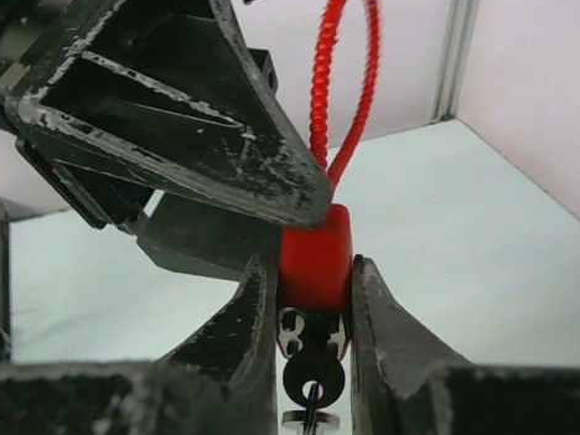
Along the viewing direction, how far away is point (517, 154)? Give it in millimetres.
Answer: Around 797 millimetres.
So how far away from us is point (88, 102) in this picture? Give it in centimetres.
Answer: Around 14.9 centimetres.
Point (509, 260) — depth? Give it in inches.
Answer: Around 25.5 inches.
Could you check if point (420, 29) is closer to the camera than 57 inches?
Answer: Yes.
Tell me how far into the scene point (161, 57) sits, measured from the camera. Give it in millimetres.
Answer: Around 164 millimetres.
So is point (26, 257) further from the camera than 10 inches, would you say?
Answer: Yes.
